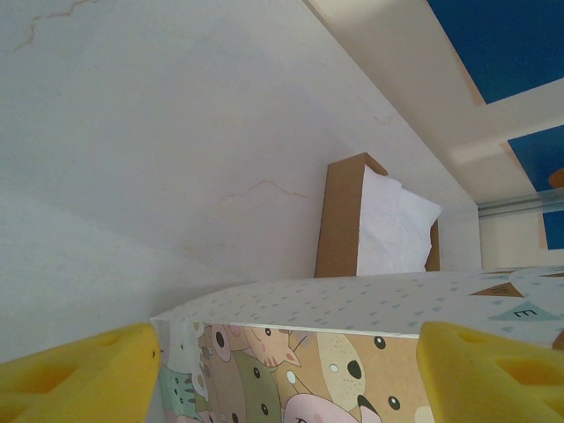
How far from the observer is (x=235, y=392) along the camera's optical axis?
19.0 cm

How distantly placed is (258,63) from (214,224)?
0.200 meters

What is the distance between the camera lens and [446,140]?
726 mm

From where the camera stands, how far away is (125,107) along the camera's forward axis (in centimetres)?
27.3

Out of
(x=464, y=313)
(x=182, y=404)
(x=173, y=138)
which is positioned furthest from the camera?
(x=173, y=138)

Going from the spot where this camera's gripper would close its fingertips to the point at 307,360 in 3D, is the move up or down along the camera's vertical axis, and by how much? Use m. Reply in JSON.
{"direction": "down", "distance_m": 0.030}

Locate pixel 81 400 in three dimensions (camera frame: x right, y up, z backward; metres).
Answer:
(-0.036, -0.034, -0.062)

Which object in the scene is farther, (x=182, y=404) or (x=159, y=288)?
(x=159, y=288)

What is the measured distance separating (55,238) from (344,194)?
0.291 m

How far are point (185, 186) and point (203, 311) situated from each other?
0.377ft

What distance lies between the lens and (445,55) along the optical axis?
0.543 metres

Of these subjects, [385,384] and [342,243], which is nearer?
[385,384]

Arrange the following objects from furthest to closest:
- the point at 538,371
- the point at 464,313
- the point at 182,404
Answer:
1. the point at 182,404
2. the point at 464,313
3. the point at 538,371

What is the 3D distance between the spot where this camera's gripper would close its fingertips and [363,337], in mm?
45

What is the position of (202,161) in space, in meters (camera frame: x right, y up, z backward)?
(-0.073, 0.045, -0.316)

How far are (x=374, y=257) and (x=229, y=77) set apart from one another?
0.257 m

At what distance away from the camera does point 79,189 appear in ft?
0.785

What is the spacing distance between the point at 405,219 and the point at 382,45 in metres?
0.281

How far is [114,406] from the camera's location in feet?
0.237

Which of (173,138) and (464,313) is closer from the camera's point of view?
(464,313)

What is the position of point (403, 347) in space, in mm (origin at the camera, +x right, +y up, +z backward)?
(40, -46, -116)

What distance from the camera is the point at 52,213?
0.737ft

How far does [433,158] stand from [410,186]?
0.510ft

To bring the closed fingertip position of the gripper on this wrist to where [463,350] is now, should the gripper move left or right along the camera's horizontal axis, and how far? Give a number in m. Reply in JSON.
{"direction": "right", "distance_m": 0.037}

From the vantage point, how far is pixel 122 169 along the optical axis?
26.2 centimetres

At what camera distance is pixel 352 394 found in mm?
133

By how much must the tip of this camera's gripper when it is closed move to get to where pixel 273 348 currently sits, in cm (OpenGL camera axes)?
(-0.6, -3.0, -7.0)
